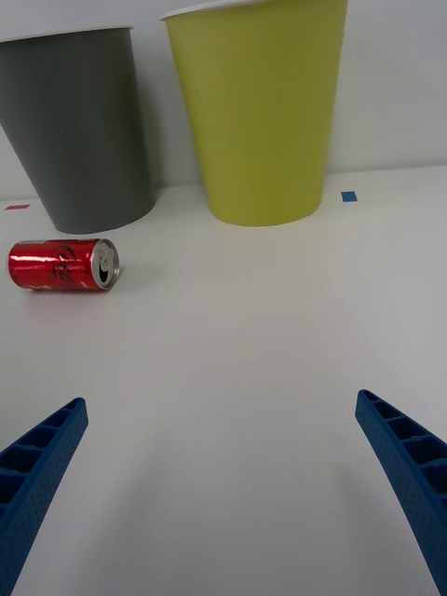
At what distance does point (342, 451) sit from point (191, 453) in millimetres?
91

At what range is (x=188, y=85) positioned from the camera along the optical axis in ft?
1.297

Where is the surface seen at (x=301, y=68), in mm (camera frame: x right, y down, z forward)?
(77, -226, 355)

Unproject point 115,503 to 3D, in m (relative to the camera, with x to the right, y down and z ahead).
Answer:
(-0.061, 0.116, 0.205)

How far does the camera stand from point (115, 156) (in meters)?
0.468

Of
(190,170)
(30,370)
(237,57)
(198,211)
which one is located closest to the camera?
(30,370)

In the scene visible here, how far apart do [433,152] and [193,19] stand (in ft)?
1.377

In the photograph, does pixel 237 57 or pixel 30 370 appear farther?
pixel 237 57

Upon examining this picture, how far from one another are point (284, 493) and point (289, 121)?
0.351m

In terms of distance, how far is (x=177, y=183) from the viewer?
0.635 metres

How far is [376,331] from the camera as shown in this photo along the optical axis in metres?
0.290

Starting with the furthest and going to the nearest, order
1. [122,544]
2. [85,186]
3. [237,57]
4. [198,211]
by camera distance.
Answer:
[198,211], [85,186], [237,57], [122,544]

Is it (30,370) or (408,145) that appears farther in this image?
(408,145)

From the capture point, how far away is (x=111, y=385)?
27.8cm

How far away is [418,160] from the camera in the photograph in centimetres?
56.9

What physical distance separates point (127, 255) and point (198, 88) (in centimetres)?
20.3

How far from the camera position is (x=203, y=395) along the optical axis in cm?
26.0

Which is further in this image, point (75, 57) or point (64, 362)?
point (75, 57)

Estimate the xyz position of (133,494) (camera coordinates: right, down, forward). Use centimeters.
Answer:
(-5.1, 11.2, 20.8)

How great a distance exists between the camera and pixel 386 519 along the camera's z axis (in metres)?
0.183

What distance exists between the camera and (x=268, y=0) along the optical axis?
1.024ft

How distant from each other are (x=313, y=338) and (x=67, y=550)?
8.30 inches

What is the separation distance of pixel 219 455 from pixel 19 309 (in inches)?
10.82
